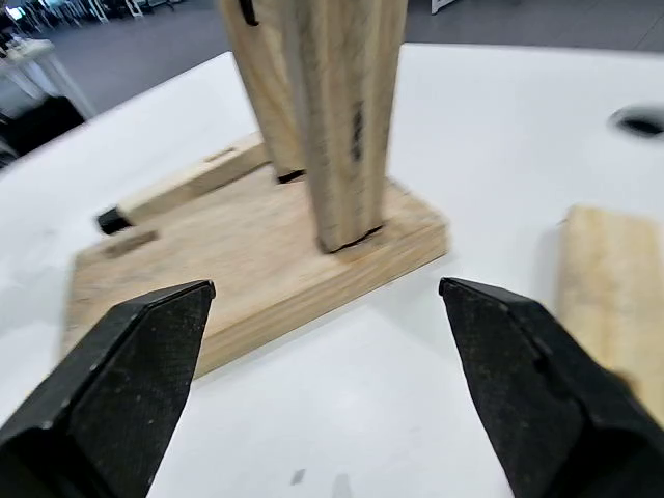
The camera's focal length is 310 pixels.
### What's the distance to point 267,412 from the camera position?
~16.7 centimeters

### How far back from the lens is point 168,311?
~6.8 centimeters

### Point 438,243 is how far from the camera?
~19.5 centimeters

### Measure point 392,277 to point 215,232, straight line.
~13.7 centimeters

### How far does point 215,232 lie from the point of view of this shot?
~24.0 centimeters

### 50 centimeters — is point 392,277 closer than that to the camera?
yes

